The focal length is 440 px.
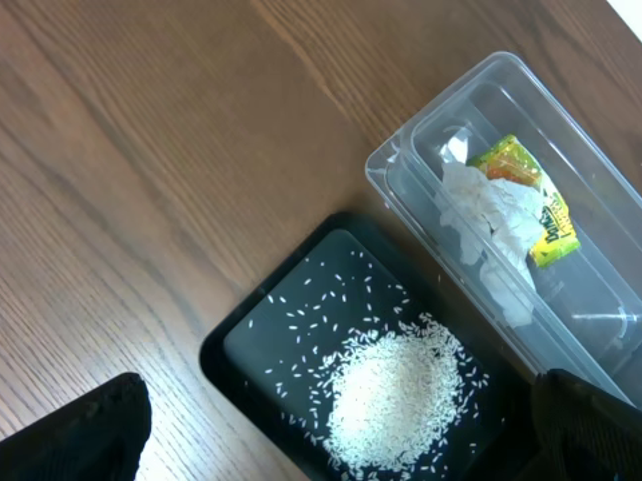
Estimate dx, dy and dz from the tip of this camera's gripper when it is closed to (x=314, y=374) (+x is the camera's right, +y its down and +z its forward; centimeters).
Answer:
(-0.8, 8.7, 29.8)

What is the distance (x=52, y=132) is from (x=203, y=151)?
0.435ft

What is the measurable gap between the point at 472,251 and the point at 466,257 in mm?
11

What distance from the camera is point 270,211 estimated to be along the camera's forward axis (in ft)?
1.34

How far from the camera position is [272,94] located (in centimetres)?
42.5

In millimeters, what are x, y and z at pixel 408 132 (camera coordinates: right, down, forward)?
(72, -89, 356)

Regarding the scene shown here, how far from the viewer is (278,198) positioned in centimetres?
41.3

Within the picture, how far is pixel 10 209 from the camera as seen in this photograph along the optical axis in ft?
1.26

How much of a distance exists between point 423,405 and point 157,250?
28.2cm

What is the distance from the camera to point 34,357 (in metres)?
0.37

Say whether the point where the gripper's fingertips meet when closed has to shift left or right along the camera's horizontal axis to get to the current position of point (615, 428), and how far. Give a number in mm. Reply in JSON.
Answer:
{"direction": "right", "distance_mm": 45}

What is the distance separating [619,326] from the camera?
432mm

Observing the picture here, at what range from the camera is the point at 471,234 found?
0.37 m

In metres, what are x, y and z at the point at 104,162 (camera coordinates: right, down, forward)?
(-0.194, -0.070, 0.398)

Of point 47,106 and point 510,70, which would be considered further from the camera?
point 47,106

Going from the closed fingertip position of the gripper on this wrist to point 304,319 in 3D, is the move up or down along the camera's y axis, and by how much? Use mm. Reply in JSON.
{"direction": "down", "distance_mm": 39}

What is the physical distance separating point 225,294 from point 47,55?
274mm

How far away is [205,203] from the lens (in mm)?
403

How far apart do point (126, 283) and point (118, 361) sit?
2.61 inches

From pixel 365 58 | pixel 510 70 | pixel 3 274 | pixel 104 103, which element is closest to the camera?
pixel 510 70

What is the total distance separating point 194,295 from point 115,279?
0.07 metres

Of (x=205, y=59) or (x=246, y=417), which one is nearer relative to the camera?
(x=246, y=417)

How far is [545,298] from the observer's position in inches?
16.90

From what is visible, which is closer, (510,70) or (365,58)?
(510,70)

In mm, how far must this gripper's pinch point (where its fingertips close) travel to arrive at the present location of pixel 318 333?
308

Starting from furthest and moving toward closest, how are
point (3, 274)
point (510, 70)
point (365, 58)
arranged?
point (365, 58)
point (3, 274)
point (510, 70)

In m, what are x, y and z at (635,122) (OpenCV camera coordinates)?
(0.361, -0.136, 0.478)
